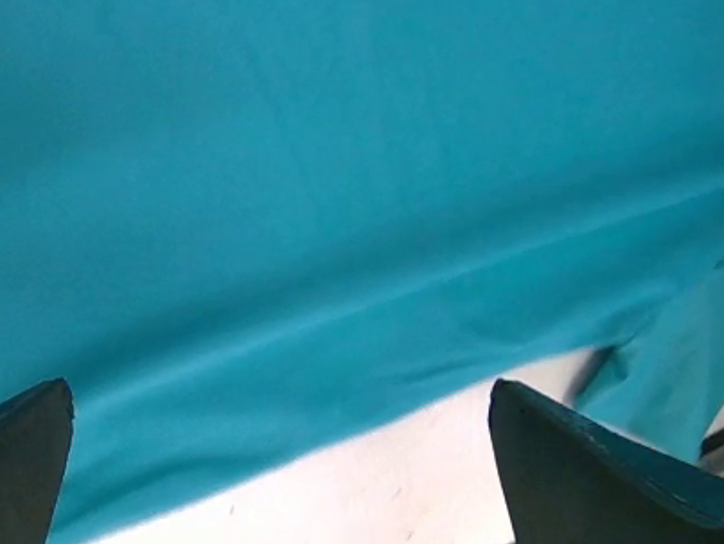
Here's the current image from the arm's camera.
distant one of the spot at (214, 36), the spot at (604, 176): the spot at (604, 176)
distant one of the shirt at (248, 124), the spot at (660, 232): the spot at (660, 232)
distant one of the spot at (317, 517), the spot at (81, 440): the spot at (317, 517)
distant one of the spot at (706, 496), the spot at (171, 291): the spot at (171, 291)
spatial distance the shirt at (248, 124) to the spot at (604, 176): 175 millimeters
the spot at (81, 440) distance from the spot at (317, 517): 116 millimeters
